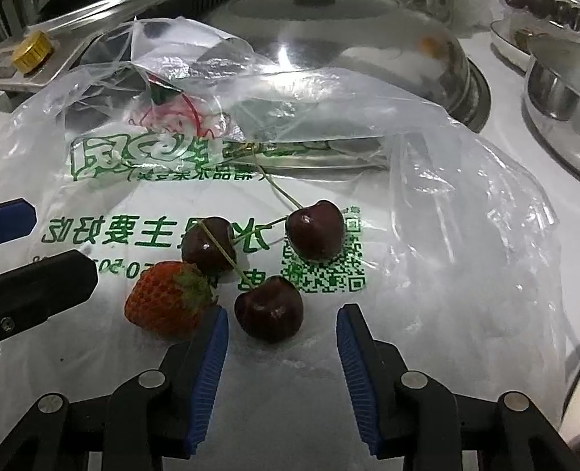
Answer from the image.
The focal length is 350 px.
Is the cherry seen at (268, 309) or the point at (552, 134) the nearer one?

The cherry seen at (268, 309) is closest.

For this image, determine the depth of the point at (181, 440).

Somewhere near 0.060 m.

What depth does the camera see the point at (19, 158) at?

About 0.132 m.

What's the distance from my viewpoint to the point at (40, 29)?

Estimated at 0.270 m.

By how much does the camera's distance to the point at (142, 75) exceed its distance to the point at (187, 463)?

That's about 0.078 m.

Report the depth value at the point at (228, 141).

Depth: 0.196 m.

How far is the point at (19, 158) away from the cherry seen at (268, 309)?

0.142 m or so.

